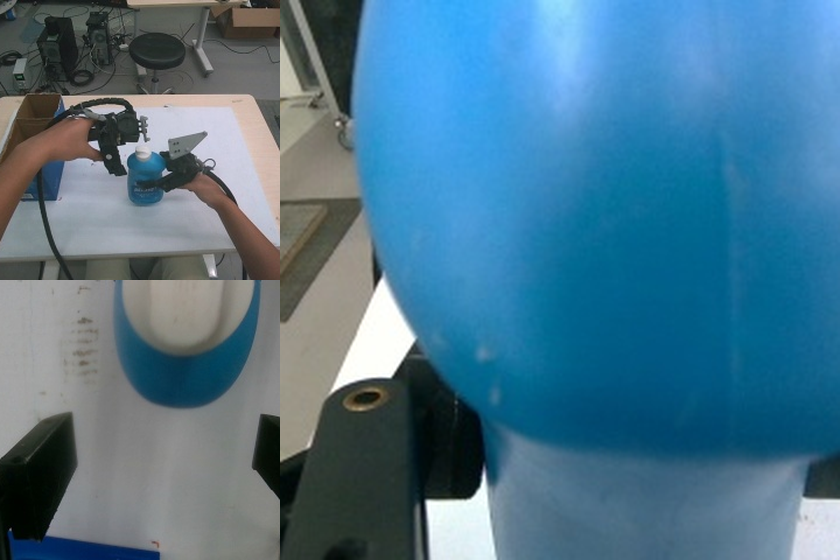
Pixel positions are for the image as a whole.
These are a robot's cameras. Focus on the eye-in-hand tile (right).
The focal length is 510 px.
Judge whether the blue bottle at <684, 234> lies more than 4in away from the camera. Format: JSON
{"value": false}

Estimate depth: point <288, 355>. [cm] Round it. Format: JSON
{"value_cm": 119}

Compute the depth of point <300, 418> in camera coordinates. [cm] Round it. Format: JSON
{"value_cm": 105}

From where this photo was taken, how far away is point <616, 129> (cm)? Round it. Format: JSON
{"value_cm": 4}

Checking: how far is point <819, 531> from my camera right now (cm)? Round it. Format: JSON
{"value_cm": 18}

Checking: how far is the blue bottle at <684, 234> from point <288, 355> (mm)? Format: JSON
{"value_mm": 1329}

